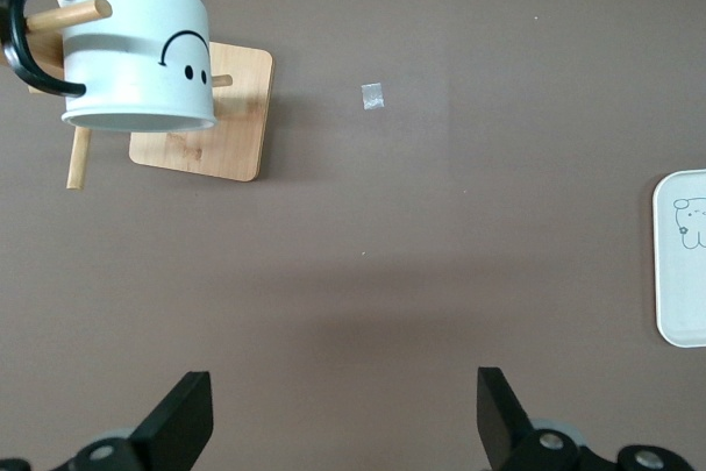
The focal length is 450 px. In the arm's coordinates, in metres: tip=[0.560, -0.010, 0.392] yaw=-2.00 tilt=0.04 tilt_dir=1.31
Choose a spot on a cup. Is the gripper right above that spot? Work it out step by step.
Cup: pixel (137, 73)
Going straight down, the gripper lands at: (380, 229)
Gap right in the image ≈ -0.127 m
Gap up in the image ≈ 0.134 m
Image right, in the arm's axes = (cos(yaw), sin(yaw)) = (cos(-2.00), sin(-2.00)) = (-0.416, -0.909)
Image up, in the arm's axes = (-sin(yaw), cos(yaw)) = (0.909, -0.416)
Move = gap right × image right + gap up × image up = -0.127 × (-0.416, -0.909) + 0.134 × (0.909, -0.416) = (0.175, 0.060) m
Target = tip + move = (0.560, -0.010) + (0.175, 0.060) = (0.735, 0.050) m
Length of the move = √(0.175² + 0.060²) = 0.185 m
Lined up (within 0.02 m)? 0.185 ≥ 0.02, so no
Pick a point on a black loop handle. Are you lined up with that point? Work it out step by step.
Black loop handle: pixel (19, 47)
Going straight down, the gripper lands at: (380, 229)
Gap right in the image ≈ -0.170 m
Gap up in the image ≈ 0.142 m
Image right, in the arm's axes = (cos(yaw), sin(yaw)) = (cos(-2.00), sin(-2.00)) = (-0.416, -0.909)
Image up, in the arm's axes = (-sin(yaw), cos(yaw)) = (0.909, -0.416)
Move = gap right × image right + gap up × image up = -0.170 × (-0.416, -0.909) + 0.142 × (0.909, -0.416) = (0.200, 0.095) m
Target = tip + move = (0.560, -0.010) + (0.200, 0.095) = (0.760, 0.085) m
Length of the move = √(0.200² + 0.095²) = 0.221 m
Lined up (within 0.02 m)? 0.221 ≥ 0.02, so no
